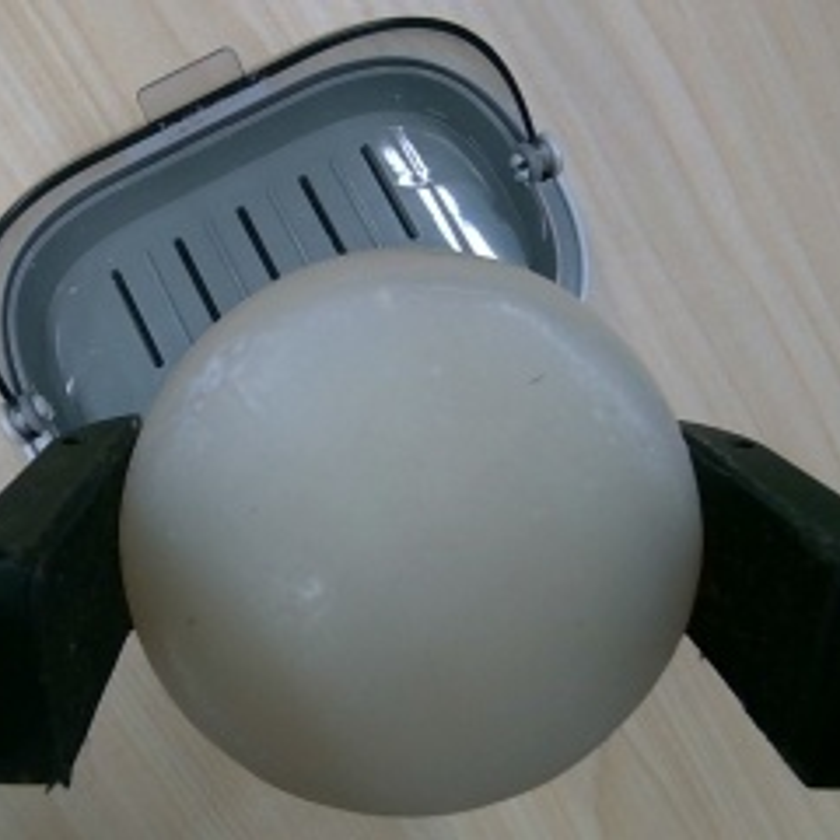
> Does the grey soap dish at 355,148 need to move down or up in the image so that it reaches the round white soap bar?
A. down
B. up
A. down
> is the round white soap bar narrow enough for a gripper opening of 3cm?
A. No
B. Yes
A. No
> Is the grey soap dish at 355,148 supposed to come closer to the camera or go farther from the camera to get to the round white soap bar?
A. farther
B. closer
B. closer
